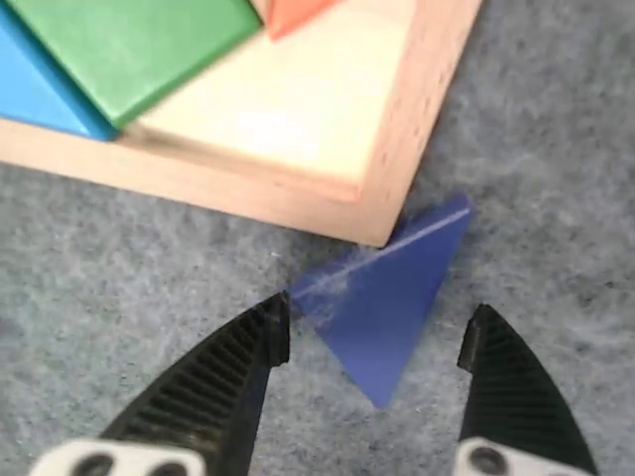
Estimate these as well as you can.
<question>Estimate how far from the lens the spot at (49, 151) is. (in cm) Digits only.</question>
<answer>9.5</answer>
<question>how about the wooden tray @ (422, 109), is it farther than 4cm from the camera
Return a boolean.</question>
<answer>true</answer>
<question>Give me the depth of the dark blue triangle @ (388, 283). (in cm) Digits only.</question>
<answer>11.0</answer>
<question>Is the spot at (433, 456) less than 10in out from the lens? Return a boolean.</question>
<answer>true</answer>
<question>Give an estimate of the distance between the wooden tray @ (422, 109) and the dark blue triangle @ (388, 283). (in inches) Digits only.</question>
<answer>1.7</answer>
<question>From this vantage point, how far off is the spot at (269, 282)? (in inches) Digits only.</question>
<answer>4.7</answer>
